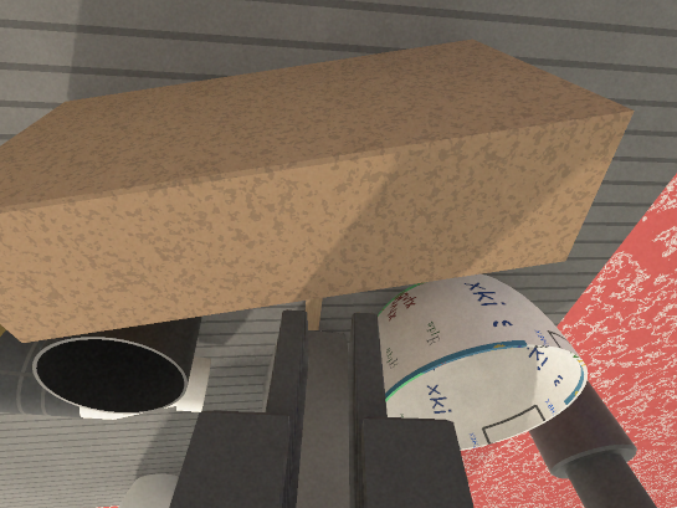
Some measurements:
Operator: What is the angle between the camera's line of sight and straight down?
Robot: Roughly 39 deg
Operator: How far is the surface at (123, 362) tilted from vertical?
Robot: Roughly 0 deg
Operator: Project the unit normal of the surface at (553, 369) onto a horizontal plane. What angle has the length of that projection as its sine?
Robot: Roughly 87 deg
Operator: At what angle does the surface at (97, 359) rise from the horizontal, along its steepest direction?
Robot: Roughly 90 deg
